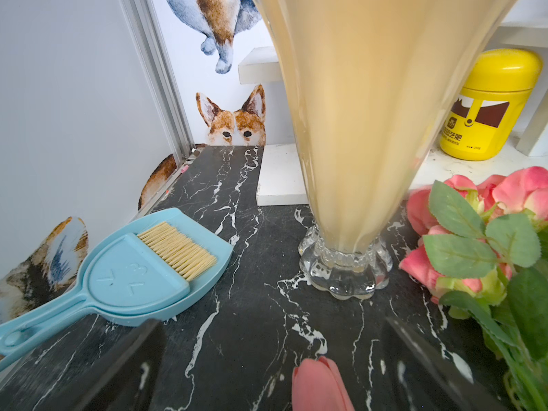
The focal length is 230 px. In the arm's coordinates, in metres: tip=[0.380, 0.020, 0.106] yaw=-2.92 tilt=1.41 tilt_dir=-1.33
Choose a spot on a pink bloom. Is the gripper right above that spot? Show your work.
Pink bloom: at (319, 393)
Where the gripper would land: (285, 408)
Offset right in the picture ≈ 0.020 m
Offset up in the picture ≈ -0.001 m
Picture right, in the arm's axes = (cos(yaw), sin(yaw)) = (cos(-2.92), sin(-2.92)) = (-0.976, -0.220)
Picture up, in the arm's axes = (-sin(yaw), cos(yaw)) = (0.220, -0.976)
Move = offset right × picture right + offset up × picture up = 0.020 × (-0.976, -0.220) + (-0.001) × (0.220, -0.976) = (-0.020, -0.003) m
Target = tip + move = (0.380, 0.020) + (-0.020, -0.003) = (0.360, 0.017) m
Length of the move = √((-0.020)² + (-0.003)²) = 0.02022 m
Lined up (within 0.02 m)? 0.02022 ≥ 0.02, so no
